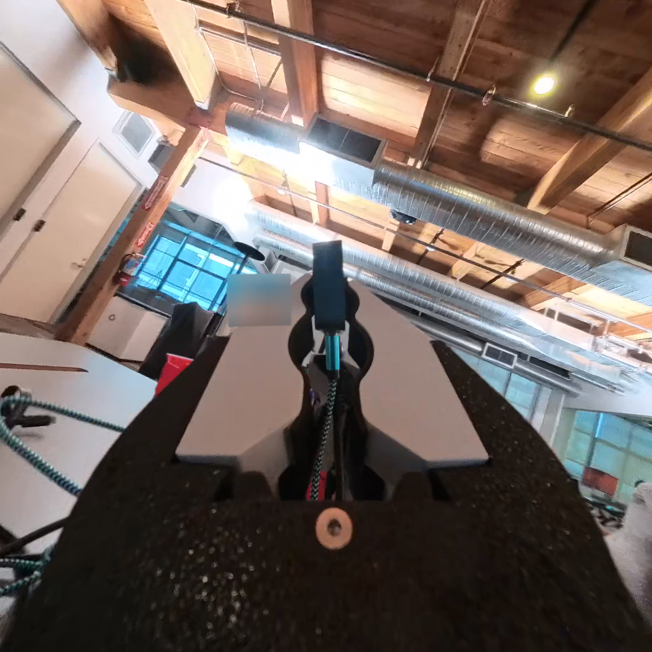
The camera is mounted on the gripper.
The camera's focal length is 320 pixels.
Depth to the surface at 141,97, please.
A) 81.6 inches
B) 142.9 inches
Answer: B) 142.9 inches
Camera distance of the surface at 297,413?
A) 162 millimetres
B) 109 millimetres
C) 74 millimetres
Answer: C) 74 millimetres
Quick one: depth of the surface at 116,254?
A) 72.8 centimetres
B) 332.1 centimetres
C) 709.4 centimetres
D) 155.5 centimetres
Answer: B) 332.1 centimetres
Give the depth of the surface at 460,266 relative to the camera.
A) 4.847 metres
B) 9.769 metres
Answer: A) 4.847 metres
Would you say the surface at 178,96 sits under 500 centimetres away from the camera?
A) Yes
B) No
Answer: A) Yes
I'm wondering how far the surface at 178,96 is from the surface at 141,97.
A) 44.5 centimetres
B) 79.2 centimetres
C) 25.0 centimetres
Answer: A) 44.5 centimetres
